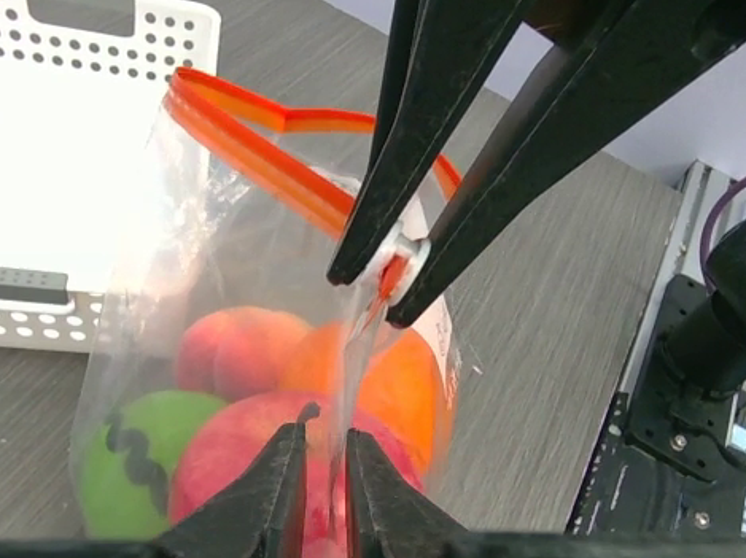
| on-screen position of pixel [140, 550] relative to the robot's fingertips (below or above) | below |
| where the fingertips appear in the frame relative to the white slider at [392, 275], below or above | below |
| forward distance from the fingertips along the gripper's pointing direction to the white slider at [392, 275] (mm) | 12 |
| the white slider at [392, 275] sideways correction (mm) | right 14 |
